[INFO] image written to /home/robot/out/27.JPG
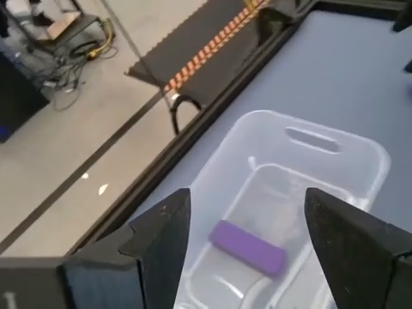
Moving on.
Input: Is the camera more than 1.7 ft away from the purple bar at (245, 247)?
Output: nope
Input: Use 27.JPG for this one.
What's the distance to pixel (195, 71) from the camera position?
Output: 6.4 ft
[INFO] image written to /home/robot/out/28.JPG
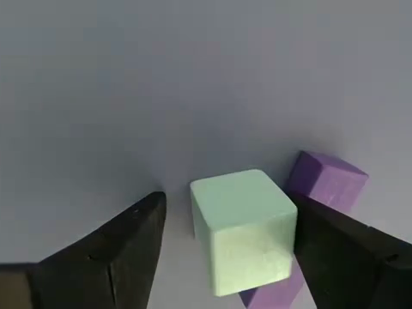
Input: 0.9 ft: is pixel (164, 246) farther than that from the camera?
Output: nope
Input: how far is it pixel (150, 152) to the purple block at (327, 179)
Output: 0.2 ft
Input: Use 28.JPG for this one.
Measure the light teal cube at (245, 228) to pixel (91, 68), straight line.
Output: 0.2 ft
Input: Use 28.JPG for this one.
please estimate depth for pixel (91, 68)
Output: 0.3 ft
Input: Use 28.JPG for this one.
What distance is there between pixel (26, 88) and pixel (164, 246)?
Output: 0.3 ft
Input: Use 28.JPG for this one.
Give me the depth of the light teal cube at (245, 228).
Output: 0.3 ft
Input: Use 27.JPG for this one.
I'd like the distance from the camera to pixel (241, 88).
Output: 1.4 ft
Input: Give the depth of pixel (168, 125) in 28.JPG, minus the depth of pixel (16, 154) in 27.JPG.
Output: -6.2 ft
